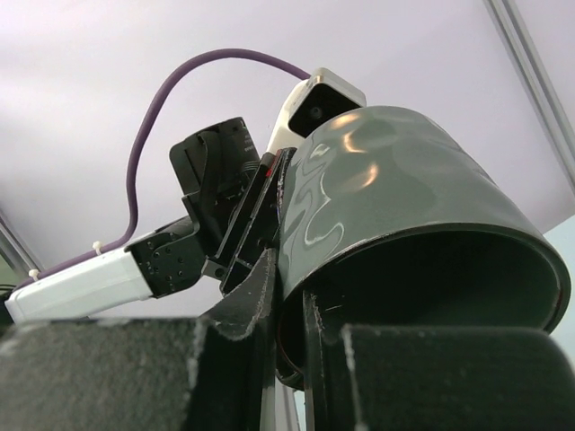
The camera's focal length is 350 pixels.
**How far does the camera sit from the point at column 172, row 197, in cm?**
66.9

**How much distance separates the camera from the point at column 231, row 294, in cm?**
9.6

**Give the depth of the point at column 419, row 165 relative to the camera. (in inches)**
4.8

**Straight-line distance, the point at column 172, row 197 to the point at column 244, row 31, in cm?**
33.4

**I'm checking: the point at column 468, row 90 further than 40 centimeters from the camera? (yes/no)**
Yes.

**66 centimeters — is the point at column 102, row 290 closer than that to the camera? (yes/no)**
Yes.

